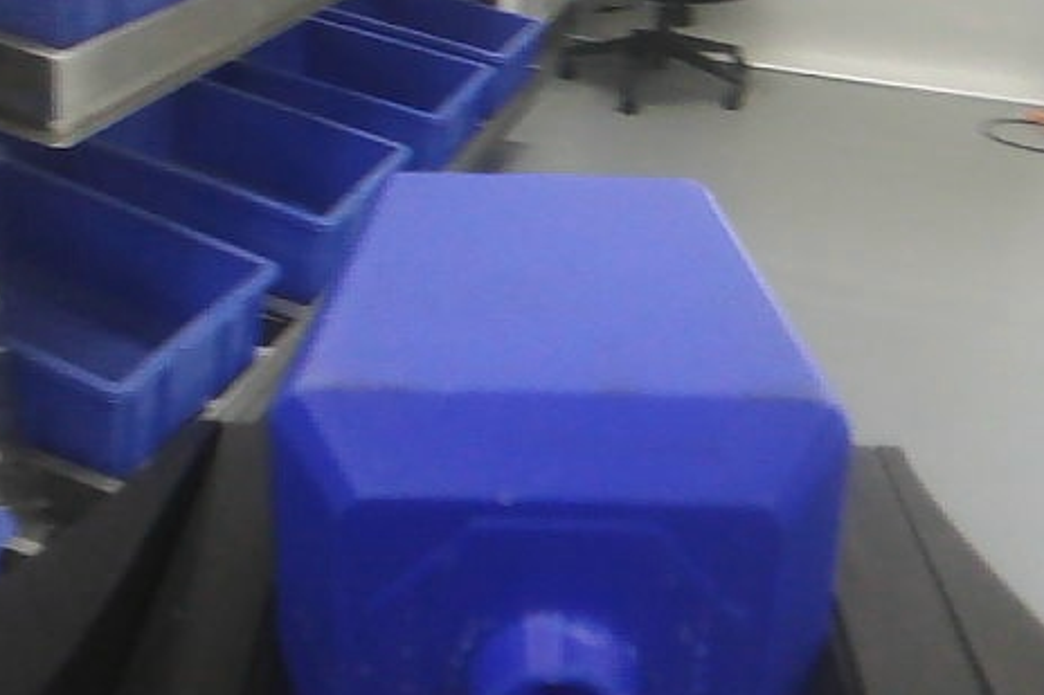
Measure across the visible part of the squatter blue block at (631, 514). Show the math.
Physical span ≈ 4.3 cm
Edge pixels: (275, 507), (840, 519)
Span in pixels = √((840 - 275)² + (519 - 507)²) = 565 px
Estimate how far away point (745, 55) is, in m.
3.600
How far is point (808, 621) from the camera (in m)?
0.086
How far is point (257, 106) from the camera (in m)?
1.959
